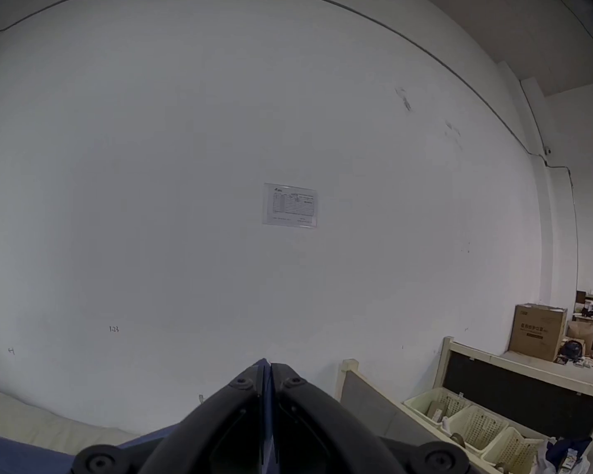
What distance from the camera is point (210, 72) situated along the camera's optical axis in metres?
0.855

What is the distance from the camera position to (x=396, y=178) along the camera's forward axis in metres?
1.146

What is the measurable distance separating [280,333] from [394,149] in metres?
1.081

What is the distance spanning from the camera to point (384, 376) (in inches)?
40.80

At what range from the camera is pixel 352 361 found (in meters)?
0.888

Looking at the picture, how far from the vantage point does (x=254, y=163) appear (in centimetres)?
89.2

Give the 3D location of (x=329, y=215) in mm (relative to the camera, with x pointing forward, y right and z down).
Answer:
(989, 141, -94)

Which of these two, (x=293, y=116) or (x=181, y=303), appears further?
(x=293, y=116)

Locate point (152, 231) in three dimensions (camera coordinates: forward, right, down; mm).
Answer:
(735, -511, -33)

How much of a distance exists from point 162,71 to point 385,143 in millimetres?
1135

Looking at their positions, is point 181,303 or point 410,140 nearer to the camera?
point 181,303

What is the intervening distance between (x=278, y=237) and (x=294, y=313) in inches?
12.12

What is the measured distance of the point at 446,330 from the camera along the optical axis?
1.238m

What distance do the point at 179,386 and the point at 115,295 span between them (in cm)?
42.9

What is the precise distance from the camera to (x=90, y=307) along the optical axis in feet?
2.020

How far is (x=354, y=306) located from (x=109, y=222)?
1.059 meters

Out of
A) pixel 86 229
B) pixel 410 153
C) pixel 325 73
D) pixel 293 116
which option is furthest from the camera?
pixel 410 153

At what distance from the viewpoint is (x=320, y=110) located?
1.026 metres

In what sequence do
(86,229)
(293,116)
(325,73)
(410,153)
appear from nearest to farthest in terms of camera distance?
(86,229), (293,116), (325,73), (410,153)

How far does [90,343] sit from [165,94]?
1058 mm

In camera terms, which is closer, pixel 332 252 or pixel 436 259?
pixel 332 252

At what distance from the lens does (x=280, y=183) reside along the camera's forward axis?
3.031ft

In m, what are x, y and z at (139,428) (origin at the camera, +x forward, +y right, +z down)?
(0.598, -0.646, 0.788)
